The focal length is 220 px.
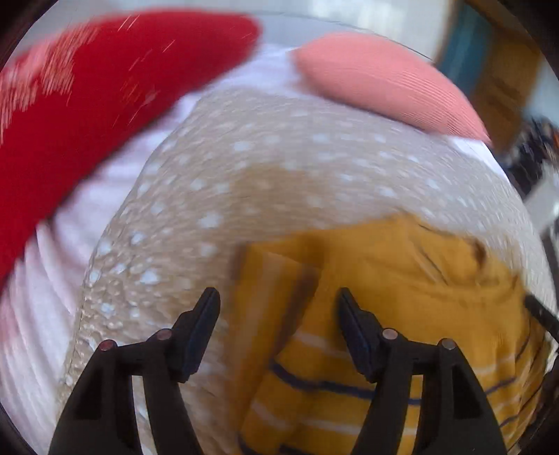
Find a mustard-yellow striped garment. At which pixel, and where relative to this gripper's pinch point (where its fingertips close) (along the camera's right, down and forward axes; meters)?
[402,315], offset (0.086, 0.021, -0.009)

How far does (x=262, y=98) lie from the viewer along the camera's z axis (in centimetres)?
28.8

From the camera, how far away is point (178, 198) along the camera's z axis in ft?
0.579

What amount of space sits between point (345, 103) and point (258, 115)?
7.08 inches

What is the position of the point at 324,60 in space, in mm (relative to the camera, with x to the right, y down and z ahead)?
(73, -268, 246)

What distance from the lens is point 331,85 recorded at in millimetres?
285

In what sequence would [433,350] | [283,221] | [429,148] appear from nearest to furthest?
[433,350], [283,221], [429,148]

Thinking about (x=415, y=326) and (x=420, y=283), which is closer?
(x=415, y=326)

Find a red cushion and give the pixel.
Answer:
(105, 98)

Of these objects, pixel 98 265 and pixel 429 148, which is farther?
pixel 429 148

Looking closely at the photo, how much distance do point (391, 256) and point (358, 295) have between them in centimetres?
4.9

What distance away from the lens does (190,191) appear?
182 mm

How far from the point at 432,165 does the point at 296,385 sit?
33.6cm

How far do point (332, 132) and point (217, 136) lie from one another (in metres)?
0.146

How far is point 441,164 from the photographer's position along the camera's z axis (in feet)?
0.861

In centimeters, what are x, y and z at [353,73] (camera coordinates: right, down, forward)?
(12.2, -25.6, 25.5)

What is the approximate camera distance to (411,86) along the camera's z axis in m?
0.247

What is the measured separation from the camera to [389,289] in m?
0.130

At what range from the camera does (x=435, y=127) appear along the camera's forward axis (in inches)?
11.74
